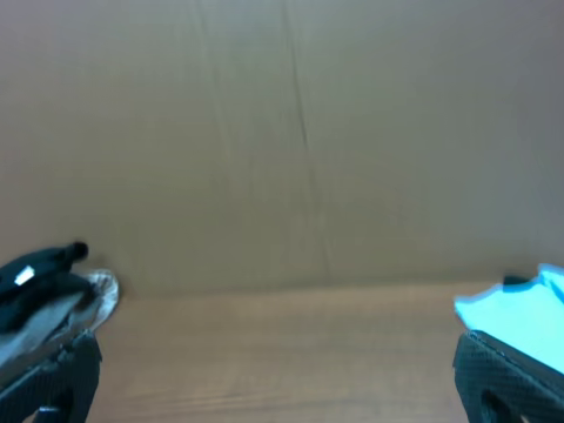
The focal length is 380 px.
**depth of pixel 202,301
Answer in cm. Roughly is fine. Number only.**
76

**closer to camera: pixel 139,385 or pixel 102,232?**
pixel 139,385

**I need the depth offset of pixel 140,78 relative to pixel 340,369, please. Answer in cm. Roughly is fine. Number only.**
12

**For this image, determine the depth of pixel 435,208. Answer in cm. Roughly is fine. Number only.**
65

**How far is pixel 139,385 located from pixel 202,301, in cm? Roughly is fine. Number only.**
22

**So how far away from us is pixel 148,180 in this picture, in cm? Roughly is fine. Number only.**
72

